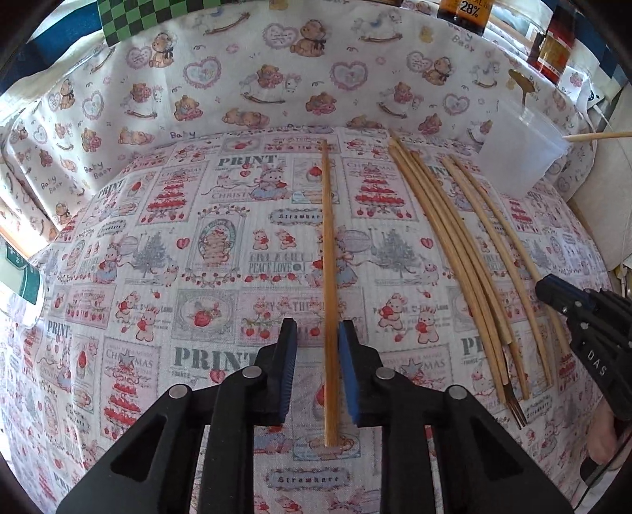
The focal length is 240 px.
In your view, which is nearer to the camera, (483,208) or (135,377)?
(135,377)

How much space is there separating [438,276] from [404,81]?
192 mm

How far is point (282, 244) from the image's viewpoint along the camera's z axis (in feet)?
0.517

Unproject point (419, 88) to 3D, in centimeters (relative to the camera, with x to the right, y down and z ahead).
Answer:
(10.9, -18.1, 18.5)

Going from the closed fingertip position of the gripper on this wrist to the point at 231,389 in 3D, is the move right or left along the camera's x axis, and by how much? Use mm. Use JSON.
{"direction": "left", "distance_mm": 26}

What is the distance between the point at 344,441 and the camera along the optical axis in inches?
4.02

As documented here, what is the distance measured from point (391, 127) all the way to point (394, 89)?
1.95 inches

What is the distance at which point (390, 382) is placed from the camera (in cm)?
7.0

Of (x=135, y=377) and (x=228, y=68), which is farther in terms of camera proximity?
(x=228, y=68)

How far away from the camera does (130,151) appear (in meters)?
0.200

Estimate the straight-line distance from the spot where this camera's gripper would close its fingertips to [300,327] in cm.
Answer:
0.8

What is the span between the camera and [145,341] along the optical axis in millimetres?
120

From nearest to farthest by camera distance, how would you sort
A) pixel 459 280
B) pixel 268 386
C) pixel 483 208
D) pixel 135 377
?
pixel 268 386, pixel 135 377, pixel 459 280, pixel 483 208

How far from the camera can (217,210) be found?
0.170m

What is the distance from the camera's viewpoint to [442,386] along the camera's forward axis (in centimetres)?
11.6

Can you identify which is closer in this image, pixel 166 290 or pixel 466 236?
pixel 166 290

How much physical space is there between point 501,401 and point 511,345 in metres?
0.041

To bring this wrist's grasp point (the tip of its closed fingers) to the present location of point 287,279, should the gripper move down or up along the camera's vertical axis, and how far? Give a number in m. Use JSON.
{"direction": "up", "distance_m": 0.026}

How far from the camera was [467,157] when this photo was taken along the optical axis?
229mm

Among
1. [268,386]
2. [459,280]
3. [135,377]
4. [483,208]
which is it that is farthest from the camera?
[483,208]

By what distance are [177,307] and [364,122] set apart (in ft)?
0.802

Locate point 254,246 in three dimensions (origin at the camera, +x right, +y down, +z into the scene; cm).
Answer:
(-3.9, -1.1, 15.6)

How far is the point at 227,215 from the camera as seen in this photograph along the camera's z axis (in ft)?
0.550

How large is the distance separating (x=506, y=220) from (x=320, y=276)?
0.199 m

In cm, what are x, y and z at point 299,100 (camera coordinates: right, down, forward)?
(-1.5, -15.7, 19.4)

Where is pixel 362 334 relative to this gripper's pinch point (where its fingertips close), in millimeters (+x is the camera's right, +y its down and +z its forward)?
(27, 5, 1)

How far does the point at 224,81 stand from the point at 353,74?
0.118 meters
